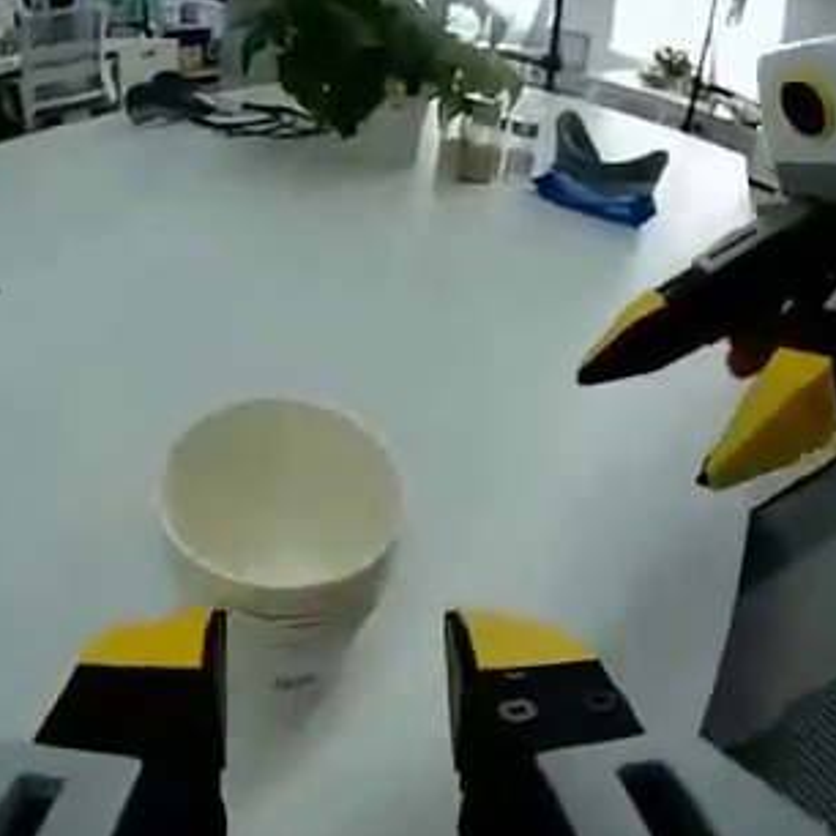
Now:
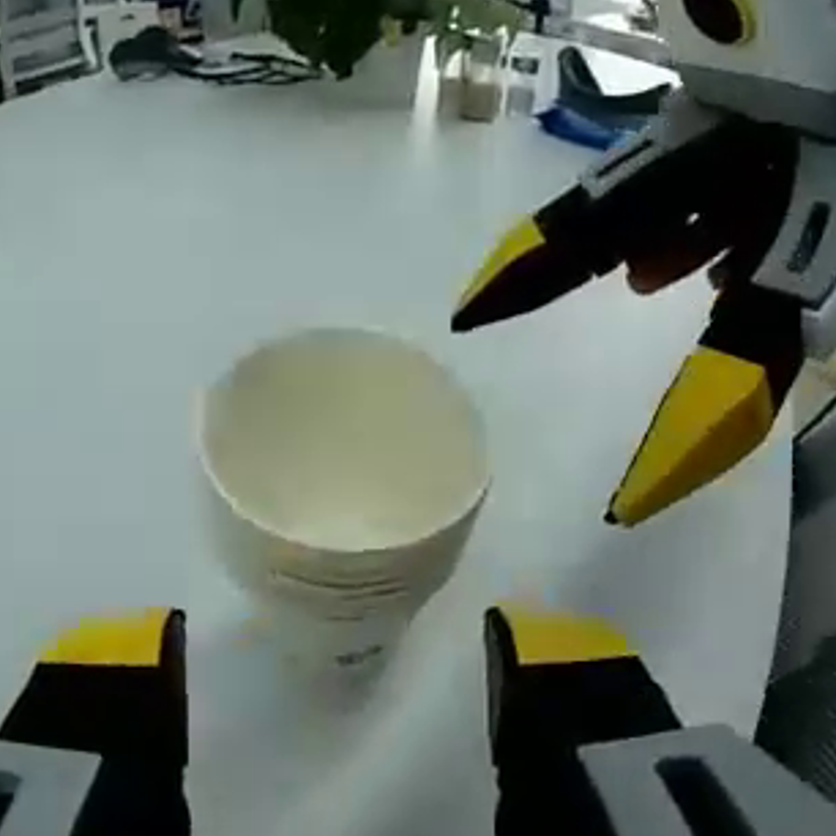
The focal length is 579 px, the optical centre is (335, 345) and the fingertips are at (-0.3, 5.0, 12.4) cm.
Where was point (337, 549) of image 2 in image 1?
[269, 586]
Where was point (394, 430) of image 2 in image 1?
[328, 486]
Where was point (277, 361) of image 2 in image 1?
[227, 428]
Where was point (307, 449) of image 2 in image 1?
[250, 500]
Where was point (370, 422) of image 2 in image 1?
[309, 479]
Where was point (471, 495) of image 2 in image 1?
[382, 543]
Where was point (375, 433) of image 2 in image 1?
[312, 488]
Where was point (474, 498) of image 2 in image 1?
[384, 546]
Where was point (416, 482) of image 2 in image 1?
[336, 531]
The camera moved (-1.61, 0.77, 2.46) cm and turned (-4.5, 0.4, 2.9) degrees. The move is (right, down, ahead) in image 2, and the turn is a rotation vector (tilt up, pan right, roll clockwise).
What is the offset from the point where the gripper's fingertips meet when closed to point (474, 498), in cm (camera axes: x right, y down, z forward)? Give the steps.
In image 1: (384, 546)
Lens distortion: small
With the camera's turn undone = (384, 546) rotated by (4.5, -0.4, -2.9) degrees = (388, 494)
Disparity in x = 388 − 474 = -86 px
Pixels from centre = 388 − 335 = 53 px
Depth = (focal length × move right − pixels from centre × move ahead) ÷ disparity = (579 × (-1.61) − 53 × 2.46) ÷ (-86) = (-932.19 − 130.38) ÷ (-86) = -1062.57 ÷ (-86) = 12.4 cm
Right of the camera ≈ 3.1 cm
Down from the camera ≈ 3.4 cm
Offset = (right, down, depth) − fingertips = (3.1, 3.4, 12.4) − (-0.3, 5.0, 12.4) = (3.4, -1.6, 0.0) cm
Is that point where the fingertips would close? maybe
